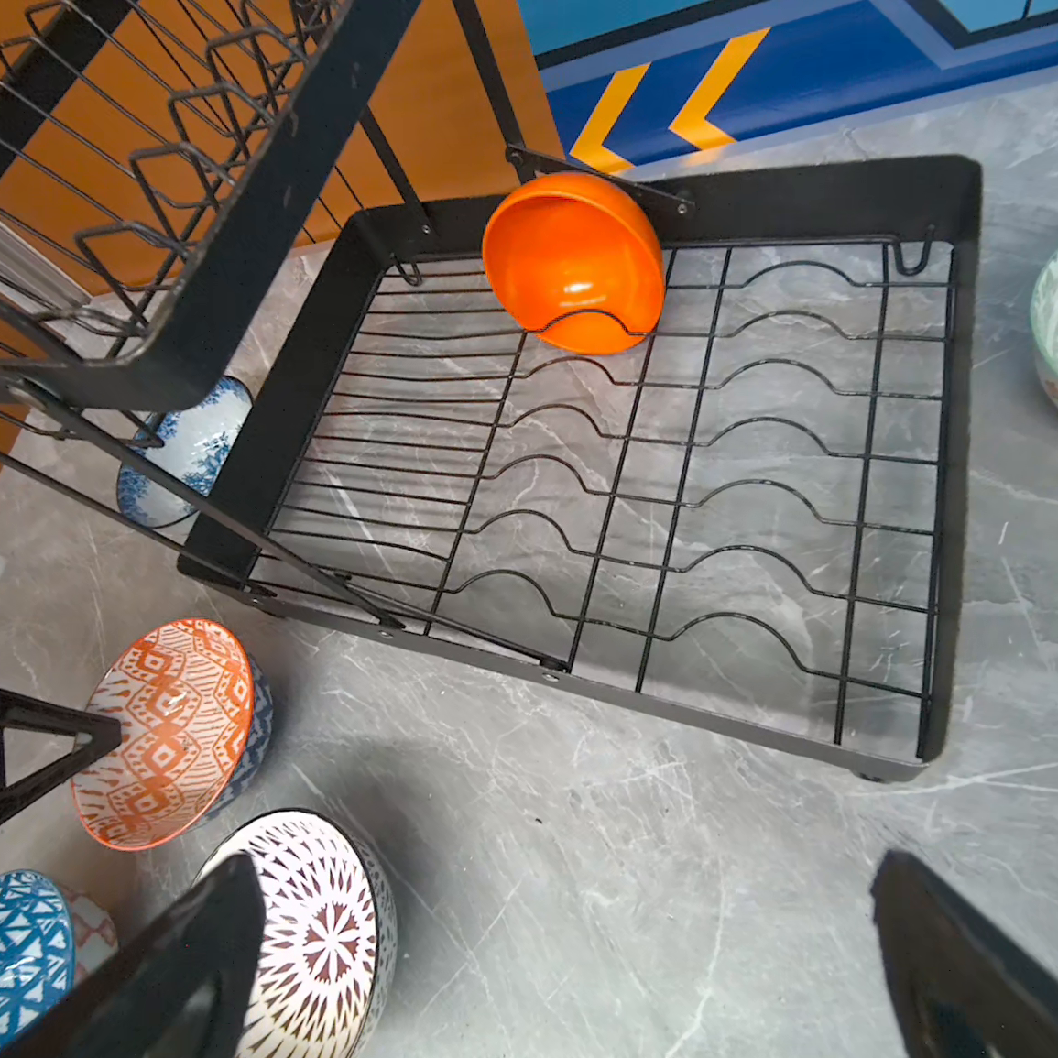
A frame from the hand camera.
> Hey, how wide's the orange-white patterned bowl at pixel 187,696? Reply in plain English.
From the image, the width of the orange-white patterned bowl at pixel 187,696 is estimated at 12.5cm.
> How far from the camera would you say the dish rack is? Reply in plain English.
The distance between the lens and the dish rack is 34.6cm.
> depth from camera for the orange bowl at pixel 572,245
Reply in plain English.
The orange bowl at pixel 572,245 sits 36.8cm from the camera.
